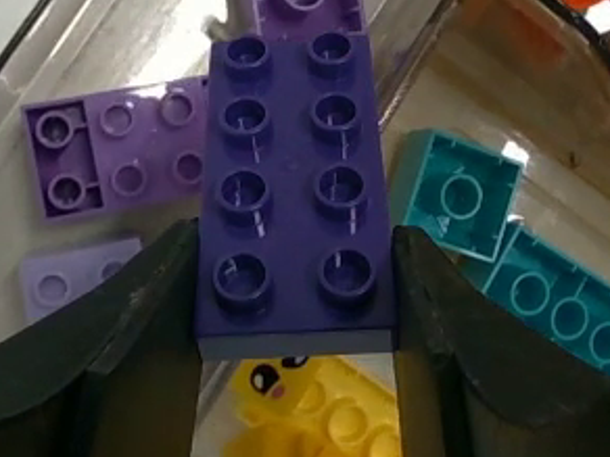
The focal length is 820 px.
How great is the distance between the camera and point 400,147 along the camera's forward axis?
25.3 centimetres

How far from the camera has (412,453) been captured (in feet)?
0.37

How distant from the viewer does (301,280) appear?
0.13m

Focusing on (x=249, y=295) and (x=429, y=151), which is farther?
(x=429, y=151)

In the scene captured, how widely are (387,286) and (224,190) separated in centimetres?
3.1

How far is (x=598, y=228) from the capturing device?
0.908 ft

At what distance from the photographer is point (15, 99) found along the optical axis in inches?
8.93

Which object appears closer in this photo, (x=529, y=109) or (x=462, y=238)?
(x=462, y=238)

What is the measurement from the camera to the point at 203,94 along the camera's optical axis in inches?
8.63

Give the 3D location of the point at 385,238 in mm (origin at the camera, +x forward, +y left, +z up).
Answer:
(133, -13, -1)

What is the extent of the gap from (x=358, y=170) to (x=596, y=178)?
0.538 ft

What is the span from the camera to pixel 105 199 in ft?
0.70

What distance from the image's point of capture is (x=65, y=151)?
21.4cm

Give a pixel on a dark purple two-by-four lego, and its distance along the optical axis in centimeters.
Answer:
[293,184], 13.9 centimeters

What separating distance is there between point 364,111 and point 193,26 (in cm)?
10.7

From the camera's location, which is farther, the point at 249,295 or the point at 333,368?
the point at 333,368

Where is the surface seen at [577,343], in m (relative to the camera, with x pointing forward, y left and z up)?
(0.254, -0.084, -0.035)

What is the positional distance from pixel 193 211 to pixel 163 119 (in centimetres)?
3.4
